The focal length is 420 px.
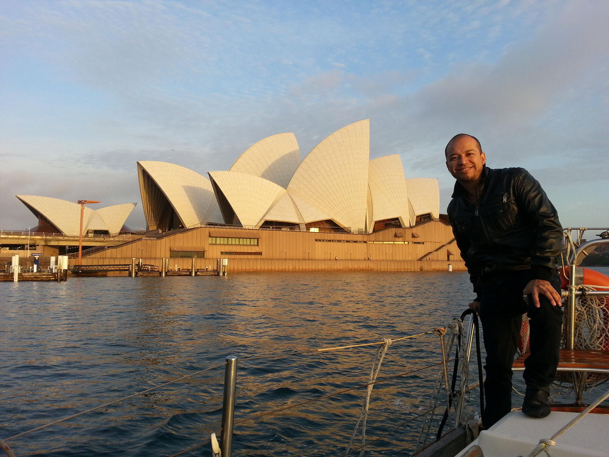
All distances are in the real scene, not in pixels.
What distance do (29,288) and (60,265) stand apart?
4.56 meters

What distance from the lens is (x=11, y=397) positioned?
545 centimetres

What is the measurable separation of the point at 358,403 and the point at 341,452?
4.72 feet

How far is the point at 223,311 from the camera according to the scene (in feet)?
42.7

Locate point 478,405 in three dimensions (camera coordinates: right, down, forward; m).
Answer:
(2.18, 2.22, 5.27)

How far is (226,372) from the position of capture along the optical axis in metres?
1.75

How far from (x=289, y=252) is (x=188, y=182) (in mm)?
13215

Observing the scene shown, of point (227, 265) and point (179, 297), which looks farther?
point (227, 265)

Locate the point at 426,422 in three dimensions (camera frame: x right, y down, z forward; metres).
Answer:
(0.78, 1.23, 2.67)

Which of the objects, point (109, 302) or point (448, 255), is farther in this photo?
point (448, 255)

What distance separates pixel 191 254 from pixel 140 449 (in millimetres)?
31175

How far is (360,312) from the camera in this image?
13086mm

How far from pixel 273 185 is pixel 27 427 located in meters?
37.0

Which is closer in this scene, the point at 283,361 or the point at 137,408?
the point at 137,408

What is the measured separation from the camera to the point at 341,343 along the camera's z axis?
855 centimetres

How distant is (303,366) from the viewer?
274 inches

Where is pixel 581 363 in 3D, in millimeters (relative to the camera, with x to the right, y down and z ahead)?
(1443, 704, 2189)

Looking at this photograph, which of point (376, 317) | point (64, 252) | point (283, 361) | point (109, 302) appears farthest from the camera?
point (64, 252)

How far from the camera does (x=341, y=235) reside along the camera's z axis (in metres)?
40.7

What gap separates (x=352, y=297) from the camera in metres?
17.4

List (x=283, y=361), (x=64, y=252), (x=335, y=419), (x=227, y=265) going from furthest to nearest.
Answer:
1. (x=64, y=252)
2. (x=227, y=265)
3. (x=283, y=361)
4. (x=335, y=419)

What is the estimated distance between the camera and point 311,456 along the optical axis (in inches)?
156

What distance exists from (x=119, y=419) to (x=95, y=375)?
173 centimetres
